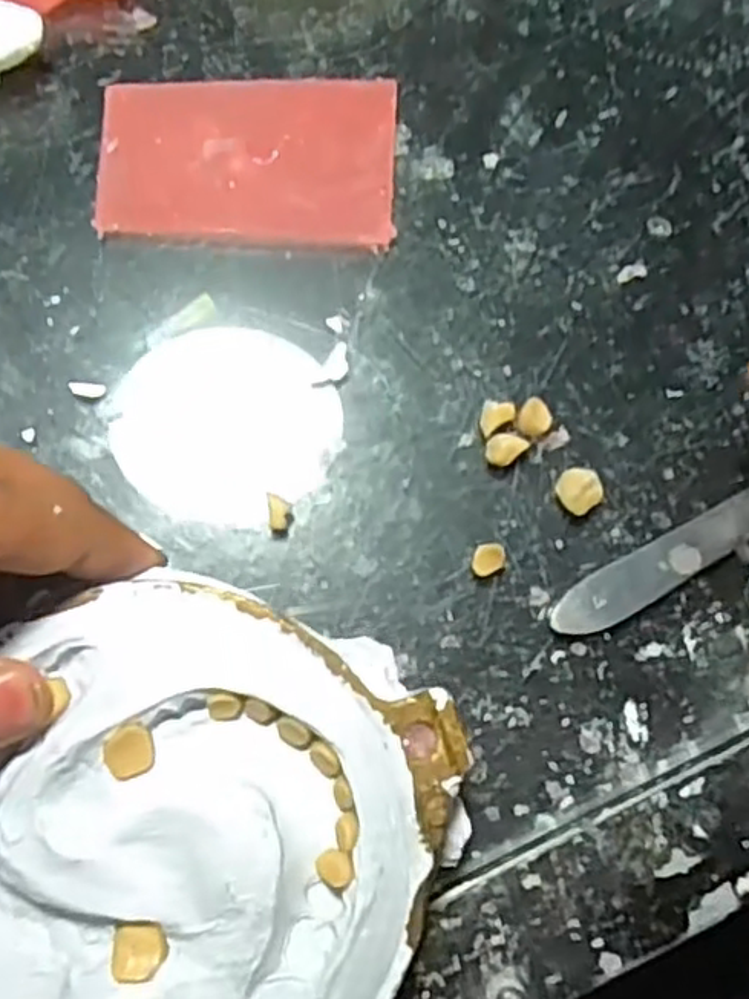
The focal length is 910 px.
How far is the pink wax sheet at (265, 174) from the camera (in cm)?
23.6
